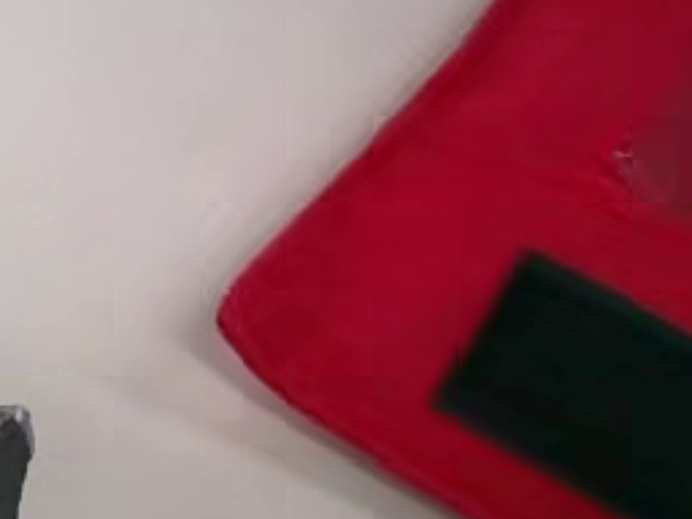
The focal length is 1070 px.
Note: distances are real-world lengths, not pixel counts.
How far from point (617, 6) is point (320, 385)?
0.09 metres

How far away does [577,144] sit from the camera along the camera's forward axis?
0.16 meters

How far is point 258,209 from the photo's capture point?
15.1 centimetres

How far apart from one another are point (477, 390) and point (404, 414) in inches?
0.40

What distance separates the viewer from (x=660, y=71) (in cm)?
17.6

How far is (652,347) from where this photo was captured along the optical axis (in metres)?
0.14

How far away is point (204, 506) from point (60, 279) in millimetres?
36

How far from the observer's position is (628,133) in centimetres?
16.6

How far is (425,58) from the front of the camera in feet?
0.59

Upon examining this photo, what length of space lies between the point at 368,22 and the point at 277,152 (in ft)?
0.12

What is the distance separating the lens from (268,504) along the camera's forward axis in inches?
5.02

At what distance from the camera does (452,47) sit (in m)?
0.18

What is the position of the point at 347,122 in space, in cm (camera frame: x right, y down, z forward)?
(0.0, -2.1, 16.6)

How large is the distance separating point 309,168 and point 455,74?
3.0 centimetres

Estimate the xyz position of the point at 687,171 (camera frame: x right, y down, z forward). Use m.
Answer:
(0.051, -0.013, 0.163)

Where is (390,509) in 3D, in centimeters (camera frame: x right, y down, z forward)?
(0.6, 3.1, 12.9)

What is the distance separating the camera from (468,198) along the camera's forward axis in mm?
155

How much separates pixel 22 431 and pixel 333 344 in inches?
2.12
